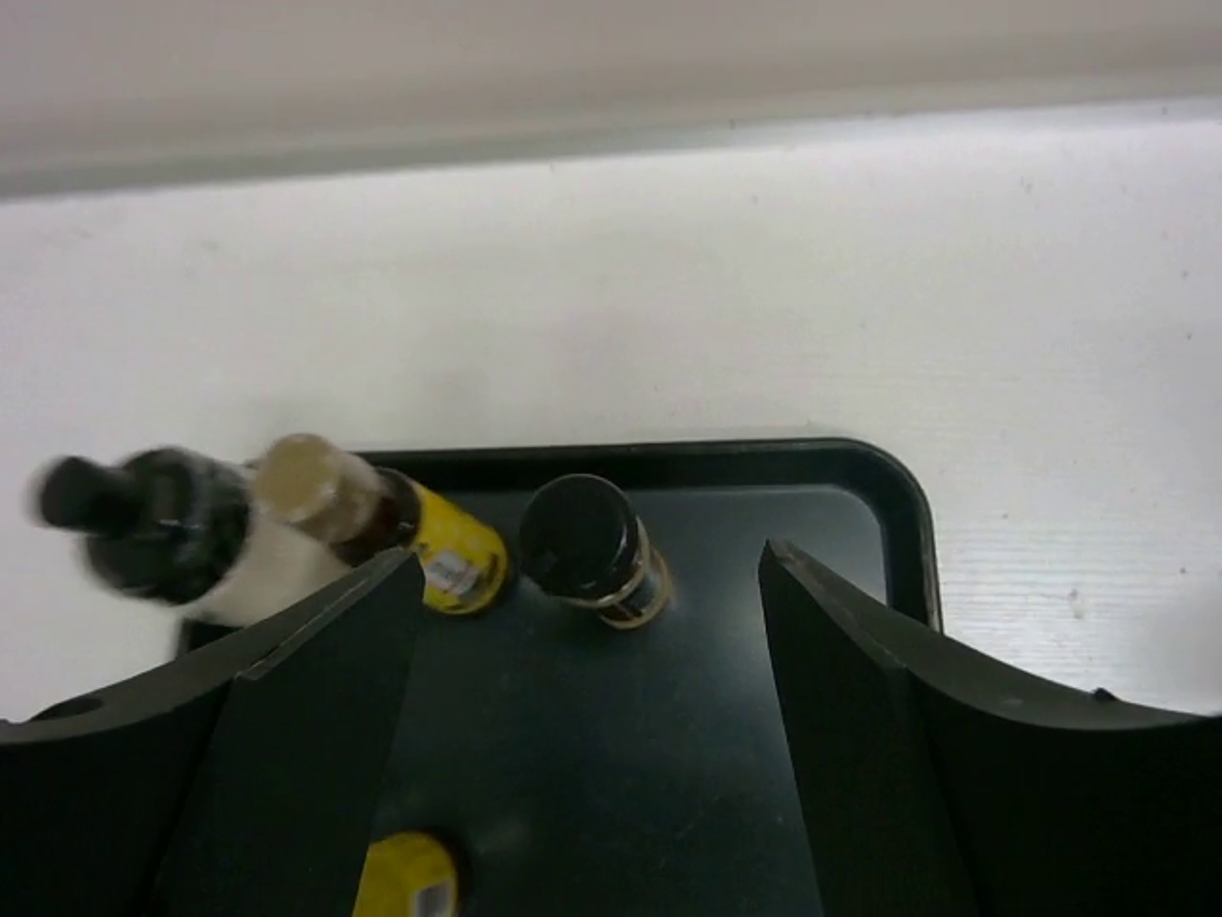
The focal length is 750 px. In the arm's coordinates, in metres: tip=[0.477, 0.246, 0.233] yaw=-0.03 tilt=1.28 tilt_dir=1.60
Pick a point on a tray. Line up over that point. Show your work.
Tray: pixel (600, 765)
Where the gripper would land: (692, 681)
Offset right in the picture ≈ -0.042 m
Offset up in the picture ≈ -0.033 m
Picture right, in the arm's axes = (cos(yaw), sin(yaw)) = (cos(-0.03), sin(-0.03)) = (1.000, -0.030)
Picture up, in the arm's axes = (-sin(yaw), cos(yaw)) = (0.030, 1.000)
Move = offset right × picture right + offset up × picture up = -0.042 × (1.000, -0.030) + (-0.033) × (0.030, 1.000) = (-0.043, -0.032) m
New position = tip + move = (0.477, 0.246) + (-0.043, -0.032) = (0.434, 0.214) m
Distance to move = √((-0.043)² + (-0.032)²) = 0.054 m
Lined up before moving (within 0.02 m)? 0.054 ≥ 0.02, so no
